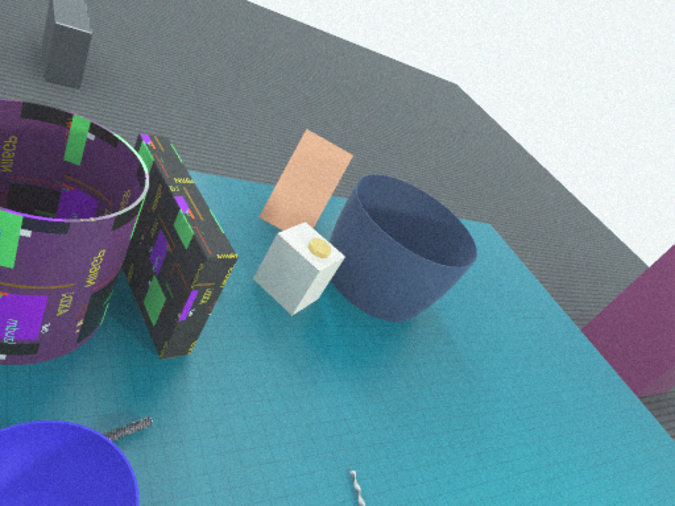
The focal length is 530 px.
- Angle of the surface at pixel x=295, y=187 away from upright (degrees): 28
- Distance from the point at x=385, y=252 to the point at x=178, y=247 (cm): 24.6
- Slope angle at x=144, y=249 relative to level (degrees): 90
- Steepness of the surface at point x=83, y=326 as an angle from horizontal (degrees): 90
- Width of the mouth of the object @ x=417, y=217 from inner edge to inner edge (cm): 17.3
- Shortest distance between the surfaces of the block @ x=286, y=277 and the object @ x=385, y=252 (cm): 2.6
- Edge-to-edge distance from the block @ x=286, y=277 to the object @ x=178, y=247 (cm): 11.2
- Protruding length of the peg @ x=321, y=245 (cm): 0.7
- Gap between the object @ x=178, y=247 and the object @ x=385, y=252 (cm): 20.8
